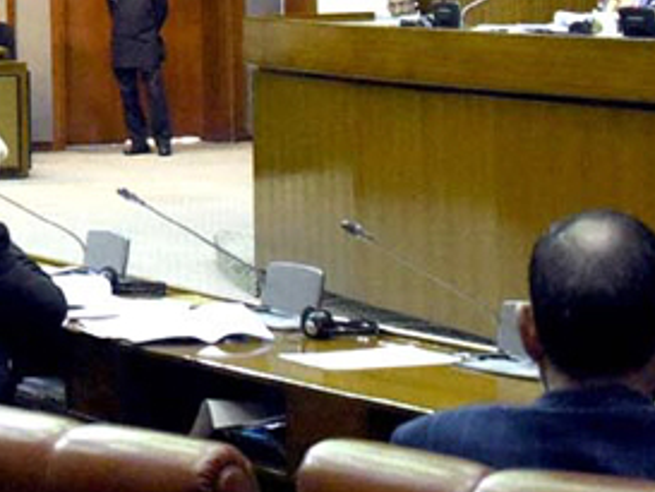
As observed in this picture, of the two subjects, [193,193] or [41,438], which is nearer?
[41,438]

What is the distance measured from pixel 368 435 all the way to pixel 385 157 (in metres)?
4.53

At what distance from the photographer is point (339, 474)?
2.64 metres

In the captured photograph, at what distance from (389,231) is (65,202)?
4731 mm

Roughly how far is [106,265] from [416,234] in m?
2.56

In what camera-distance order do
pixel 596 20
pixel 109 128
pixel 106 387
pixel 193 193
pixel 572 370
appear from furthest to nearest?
pixel 109 128
pixel 193 193
pixel 596 20
pixel 106 387
pixel 572 370

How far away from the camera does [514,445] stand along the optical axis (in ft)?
9.17

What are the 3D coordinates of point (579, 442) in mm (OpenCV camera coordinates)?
(296, 232, 2748)

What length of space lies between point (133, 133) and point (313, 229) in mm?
6913

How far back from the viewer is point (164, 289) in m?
5.71

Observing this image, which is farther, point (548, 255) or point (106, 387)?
point (106, 387)

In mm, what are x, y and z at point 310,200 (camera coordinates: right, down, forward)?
(-67, -182, 9332)

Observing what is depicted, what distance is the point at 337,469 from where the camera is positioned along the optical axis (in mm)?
2650

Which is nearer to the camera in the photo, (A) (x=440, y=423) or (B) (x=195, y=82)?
(A) (x=440, y=423)

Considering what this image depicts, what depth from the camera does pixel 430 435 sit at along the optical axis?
290 centimetres

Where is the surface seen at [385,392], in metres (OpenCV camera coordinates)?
(0.10, 0.26, 4.17)

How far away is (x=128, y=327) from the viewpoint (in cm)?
506

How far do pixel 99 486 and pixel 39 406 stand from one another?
2.72 meters

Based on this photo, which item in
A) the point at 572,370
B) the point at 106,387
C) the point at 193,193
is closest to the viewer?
the point at 572,370

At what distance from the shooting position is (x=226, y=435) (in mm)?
4808

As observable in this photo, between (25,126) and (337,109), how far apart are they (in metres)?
5.96

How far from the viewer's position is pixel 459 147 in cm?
806

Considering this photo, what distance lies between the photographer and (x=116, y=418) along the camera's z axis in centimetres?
524
